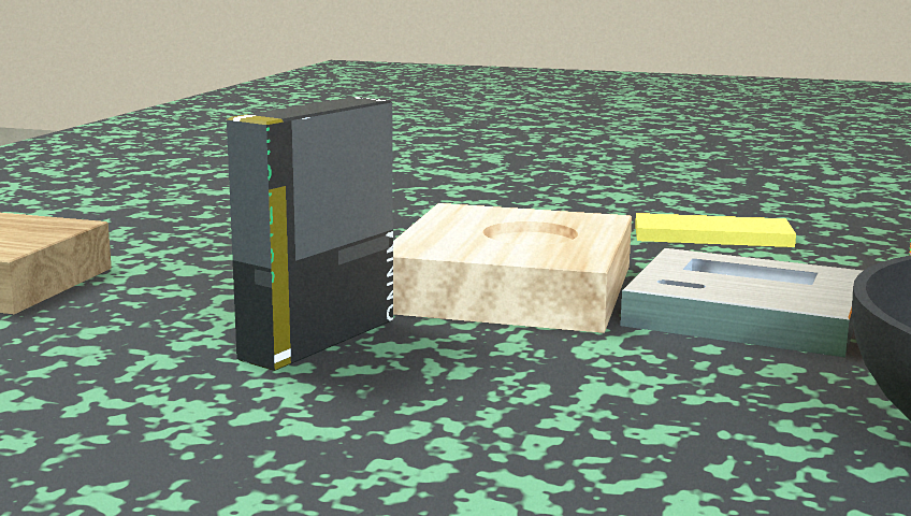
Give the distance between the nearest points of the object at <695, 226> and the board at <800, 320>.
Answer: 2.4 inches
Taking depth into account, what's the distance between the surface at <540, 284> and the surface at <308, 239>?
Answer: 3.3 inches
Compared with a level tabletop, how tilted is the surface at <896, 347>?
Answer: 87°
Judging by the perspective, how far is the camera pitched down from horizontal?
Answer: 16°
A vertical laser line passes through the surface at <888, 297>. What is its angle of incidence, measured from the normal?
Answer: 80°
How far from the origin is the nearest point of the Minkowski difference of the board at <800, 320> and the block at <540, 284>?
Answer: 0.2 inches
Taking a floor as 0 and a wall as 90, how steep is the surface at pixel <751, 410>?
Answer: 0°
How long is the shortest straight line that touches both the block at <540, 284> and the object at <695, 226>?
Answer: 1.7 inches
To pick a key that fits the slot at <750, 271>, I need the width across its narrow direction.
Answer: 0.7 inches
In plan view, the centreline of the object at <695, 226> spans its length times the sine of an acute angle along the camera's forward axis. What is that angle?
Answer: 7°
